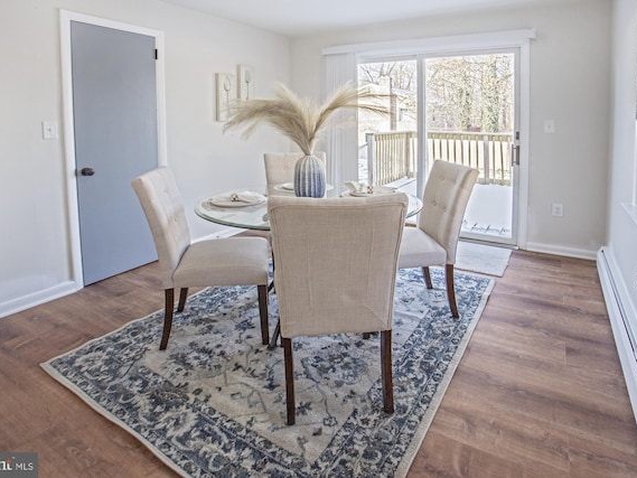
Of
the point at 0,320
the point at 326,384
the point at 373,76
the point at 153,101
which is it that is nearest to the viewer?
the point at 326,384

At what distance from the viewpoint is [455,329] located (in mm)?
2652

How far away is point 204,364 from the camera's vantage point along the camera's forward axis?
2.30 metres

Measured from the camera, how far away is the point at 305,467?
161cm

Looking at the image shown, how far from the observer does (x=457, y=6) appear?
3.98m

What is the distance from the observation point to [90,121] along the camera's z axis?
10.9 ft

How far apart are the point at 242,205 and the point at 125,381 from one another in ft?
3.68

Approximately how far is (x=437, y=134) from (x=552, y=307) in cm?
230

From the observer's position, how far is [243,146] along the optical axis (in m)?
4.86

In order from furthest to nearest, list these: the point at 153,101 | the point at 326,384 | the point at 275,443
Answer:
the point at 153,101 → the point at 326,384 → the point at 275,443

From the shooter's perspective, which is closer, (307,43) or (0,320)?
(0,320)

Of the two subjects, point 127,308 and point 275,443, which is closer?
point 275,443

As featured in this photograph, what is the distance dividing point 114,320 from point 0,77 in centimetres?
161

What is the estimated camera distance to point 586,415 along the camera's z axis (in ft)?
6.15

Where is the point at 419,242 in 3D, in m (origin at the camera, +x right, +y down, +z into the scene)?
(0.60, 0.02, 2.77)

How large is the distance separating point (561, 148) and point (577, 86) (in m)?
0.51

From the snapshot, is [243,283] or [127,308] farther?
[127,308]

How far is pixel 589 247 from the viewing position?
407 centimetres

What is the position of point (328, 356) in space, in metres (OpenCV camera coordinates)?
(0.05, 0.59, 2.36)

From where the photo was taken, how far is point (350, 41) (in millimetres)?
4945

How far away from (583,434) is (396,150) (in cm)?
367

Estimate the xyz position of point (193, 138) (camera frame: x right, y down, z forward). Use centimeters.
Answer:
(-114, -92, 424)

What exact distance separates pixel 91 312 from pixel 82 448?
141 cm
